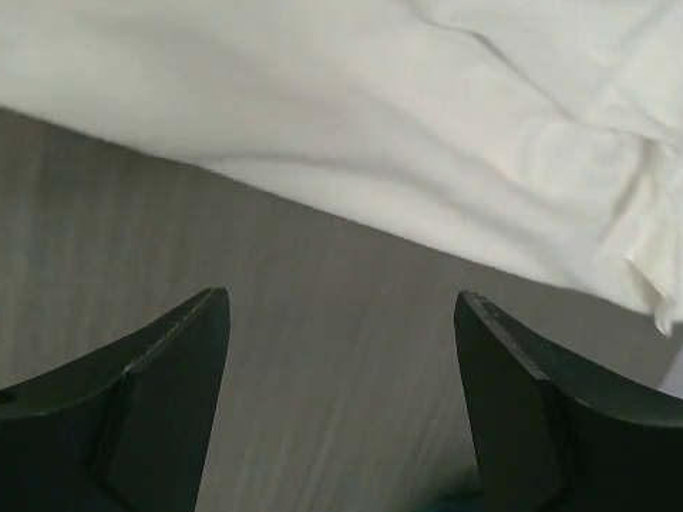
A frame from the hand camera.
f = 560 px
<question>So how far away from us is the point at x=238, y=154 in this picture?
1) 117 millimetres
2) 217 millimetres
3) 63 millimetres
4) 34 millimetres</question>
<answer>2</answer>
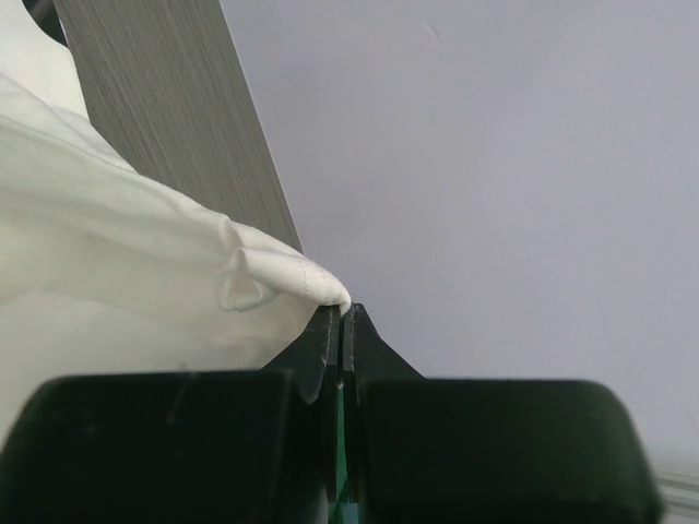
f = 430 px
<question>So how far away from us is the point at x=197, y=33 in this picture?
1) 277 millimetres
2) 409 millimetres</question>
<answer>2</answer>
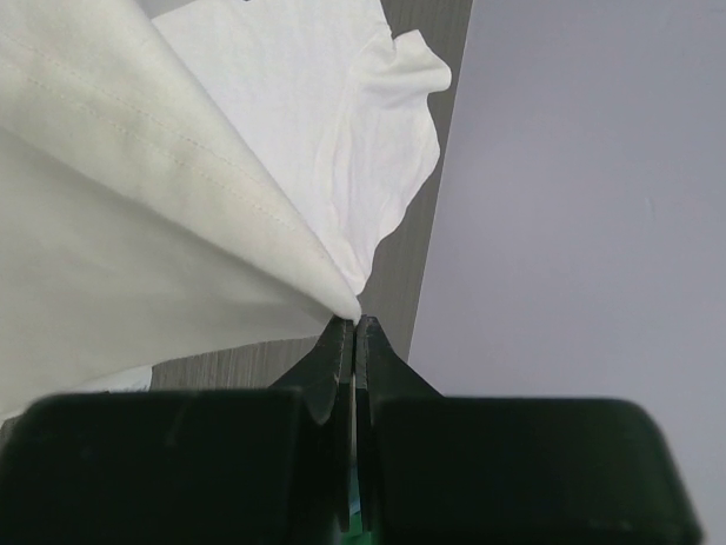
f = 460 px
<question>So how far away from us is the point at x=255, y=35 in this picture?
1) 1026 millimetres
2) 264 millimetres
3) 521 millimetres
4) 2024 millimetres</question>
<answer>2</answer>
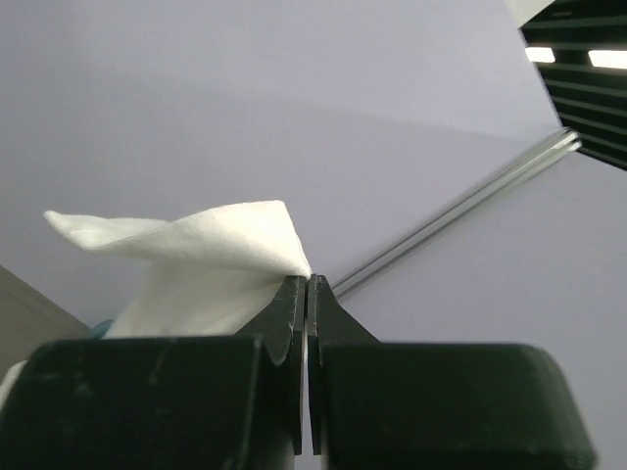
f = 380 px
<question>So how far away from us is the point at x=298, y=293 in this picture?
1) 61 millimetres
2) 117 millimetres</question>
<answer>2</answer>
